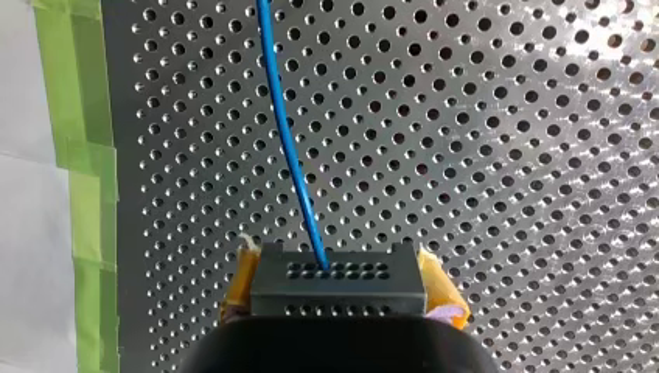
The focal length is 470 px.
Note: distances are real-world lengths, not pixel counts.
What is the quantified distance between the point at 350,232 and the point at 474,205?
0.312 ft

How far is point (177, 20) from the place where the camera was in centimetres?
32.0

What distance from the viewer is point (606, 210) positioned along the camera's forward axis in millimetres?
333

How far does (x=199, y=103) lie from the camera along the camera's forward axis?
13.34 inches

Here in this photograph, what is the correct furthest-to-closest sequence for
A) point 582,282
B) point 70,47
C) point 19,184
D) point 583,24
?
point 19,184 → point 582,282 → point 70,47 → point 583,24

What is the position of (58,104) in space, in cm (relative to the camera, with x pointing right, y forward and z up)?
(-20.5, 35.3, 7.1)

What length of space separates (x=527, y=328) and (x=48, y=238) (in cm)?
41.0

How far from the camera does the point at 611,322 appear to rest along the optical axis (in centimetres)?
36.7

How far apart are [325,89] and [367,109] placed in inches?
1.27

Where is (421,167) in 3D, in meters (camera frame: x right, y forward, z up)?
(0.066, 0.341, 0.024)

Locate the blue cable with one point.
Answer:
(288, 146)

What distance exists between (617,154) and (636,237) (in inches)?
2.62

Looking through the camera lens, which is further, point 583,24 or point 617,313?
point 617,313

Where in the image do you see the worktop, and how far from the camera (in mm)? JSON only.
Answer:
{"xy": [504, 156], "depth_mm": 326}

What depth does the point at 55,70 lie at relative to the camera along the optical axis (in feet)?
1.127

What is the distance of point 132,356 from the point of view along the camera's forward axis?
17.59 inches

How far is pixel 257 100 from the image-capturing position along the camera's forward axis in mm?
332

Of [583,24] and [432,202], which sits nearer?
[583,24]

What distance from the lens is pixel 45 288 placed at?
1.414ft
